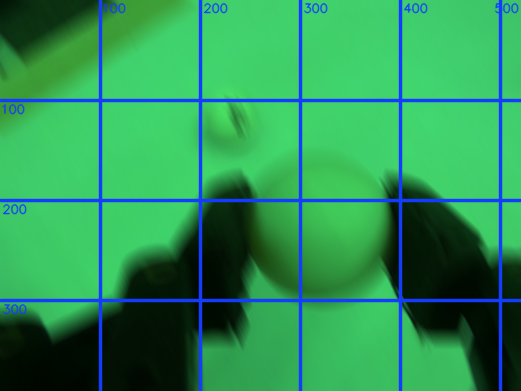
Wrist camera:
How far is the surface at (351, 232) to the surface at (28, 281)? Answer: 24 centimetres
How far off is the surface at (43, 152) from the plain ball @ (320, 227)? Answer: 29 centimetres
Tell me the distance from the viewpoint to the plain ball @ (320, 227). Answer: 8 centimetres
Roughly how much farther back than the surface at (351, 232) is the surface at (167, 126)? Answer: 21 centimetres
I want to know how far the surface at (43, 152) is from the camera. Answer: 30 centimetres
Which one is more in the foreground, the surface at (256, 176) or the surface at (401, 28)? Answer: the surface at (256, 176)
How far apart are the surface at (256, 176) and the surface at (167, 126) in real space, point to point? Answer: 9 centimetres
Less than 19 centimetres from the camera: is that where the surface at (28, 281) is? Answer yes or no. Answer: no
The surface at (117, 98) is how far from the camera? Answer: 32 centimetres
